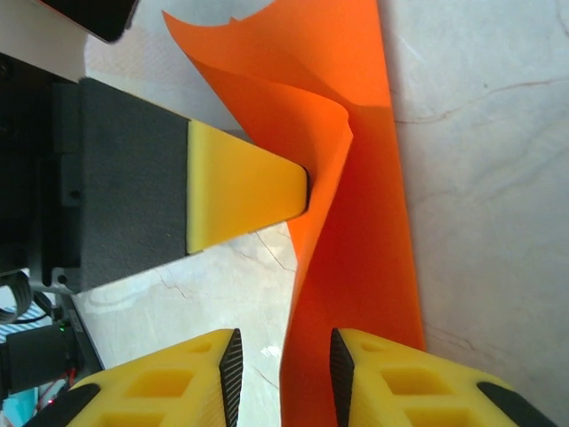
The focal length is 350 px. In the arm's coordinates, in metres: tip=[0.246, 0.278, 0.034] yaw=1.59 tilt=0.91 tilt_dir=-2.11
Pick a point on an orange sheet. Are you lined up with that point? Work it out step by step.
Orange sheet: at (297, 71)
Where the gripper would land if lowered straight down: (335, 327)
Offset right in the picture ≈ -0.014 m
Offset up in the picture ≈ 0.081 m
Picture right, in the arm's axes = (cos(yaw), sin(yaw)) = (cos(1.59), sin(1.59)) = (-0.019, 1.000)
Picture up, in the arm's axes = (-sin(yaw), cos(yaw)) = (-1.000, -0.019)
Move = offset right · picture right + offset up · picture up = -0.014 · (-0.019, 1.000) + 0.081 · (-1.000, -0.019) = (-0.081, -0.016) m
Target = tip + move = (0.246, 0.278) + (-0.081, -0.016) = (0.165, 0.262) m
Distance to move = √((-0.081)² + (-0.016)²) = 0.083 m
Lined up (within 0.02 m)? 0.083 ≥ 0.02, so no
